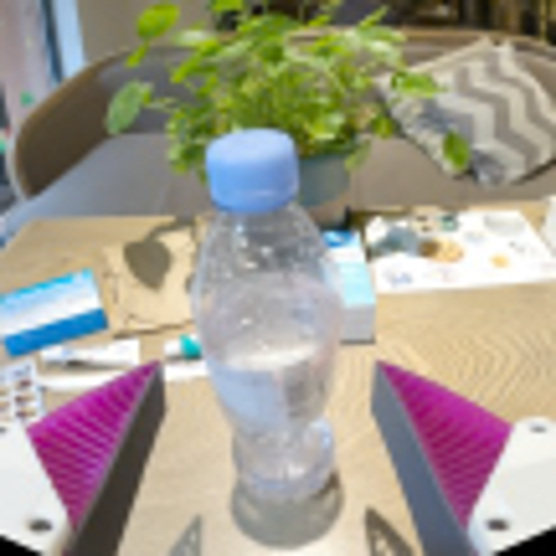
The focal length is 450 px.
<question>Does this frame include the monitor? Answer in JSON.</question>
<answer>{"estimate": false}</answer>
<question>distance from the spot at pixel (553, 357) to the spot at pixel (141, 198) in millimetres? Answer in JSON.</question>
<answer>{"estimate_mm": 902}</answer>
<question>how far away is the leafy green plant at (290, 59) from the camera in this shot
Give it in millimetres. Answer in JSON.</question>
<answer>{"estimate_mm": 361}</answer>
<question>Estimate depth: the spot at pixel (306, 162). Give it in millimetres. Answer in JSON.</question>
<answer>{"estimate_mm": 398}</answer>
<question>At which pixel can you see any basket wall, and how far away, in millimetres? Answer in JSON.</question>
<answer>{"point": null, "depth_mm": null}</answer>
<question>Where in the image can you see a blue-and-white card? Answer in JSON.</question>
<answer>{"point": [54, 311]}</answer>
